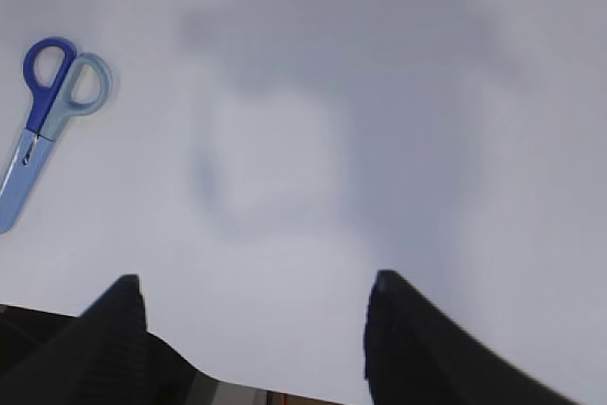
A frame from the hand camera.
Which side of the blue scissors would you tap to send it away from the middle of the picture, right or left?
Right
If this photo were rotated 180 degrees, which side would the blue scissors be on, left or right?
Right
